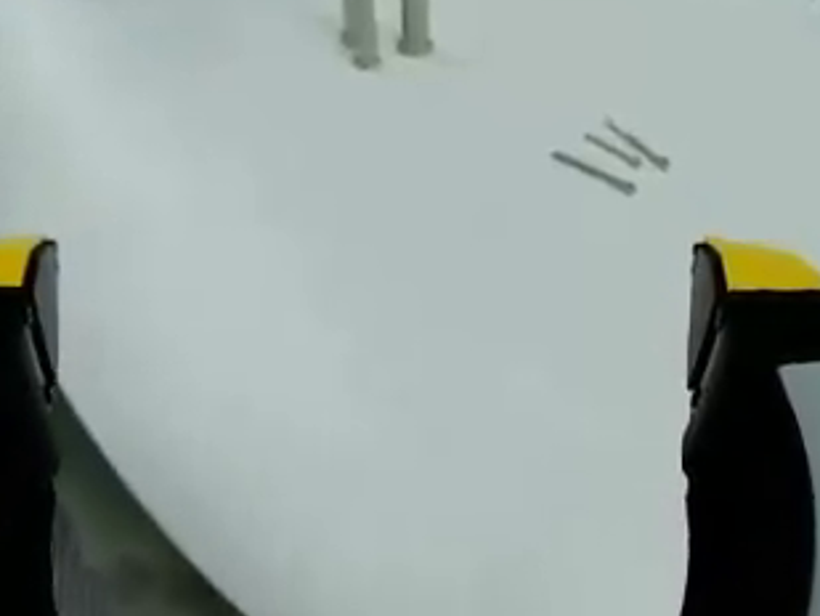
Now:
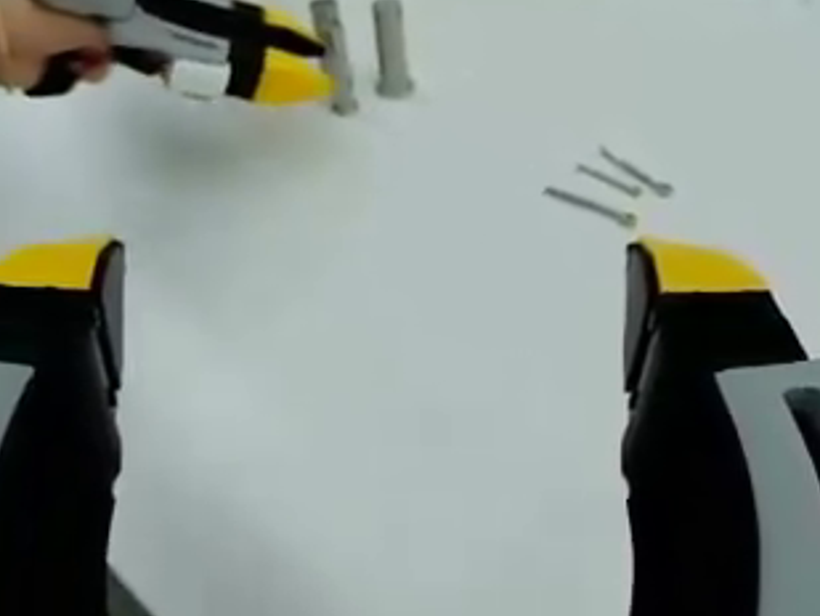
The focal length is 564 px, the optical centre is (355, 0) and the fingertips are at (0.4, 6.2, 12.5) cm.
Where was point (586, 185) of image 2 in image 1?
[591, 153]
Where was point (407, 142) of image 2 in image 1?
[426, 98]
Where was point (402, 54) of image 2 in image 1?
[424, 15]
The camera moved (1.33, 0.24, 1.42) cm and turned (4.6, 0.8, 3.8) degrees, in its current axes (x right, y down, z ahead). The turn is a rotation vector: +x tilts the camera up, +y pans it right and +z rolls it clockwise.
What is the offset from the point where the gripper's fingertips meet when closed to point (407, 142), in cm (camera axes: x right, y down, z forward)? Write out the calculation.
In image 1: (426, 98)
Lens distortion: small
With the camera's turn undone = (426, 98) rotated by (-4.6, -0.8, -3.8) degrees = (427, 140)
Shift in x = 427 − 407 = 20 px
Pixels from centre = 427 − 355 = 72 px
Depth = (focal length × move right − pixels from centre × move ahead) / shift = (564 × 1.33 − 72 × 1.42) / 20 = (750.12 − 102.24) / 20 = 647.88 / 20 = 32.4 cm
Right of the camera ≈ 3.0 cm
Down from the camera ≈ 8.4 cm
Offset = (right, down, depth) − fingertips = (3.0, 8.4, 32.4) − (0.4, 6.2, 12.5) = (2.6, 2.2, 19.9) cm
Between the fingers? no
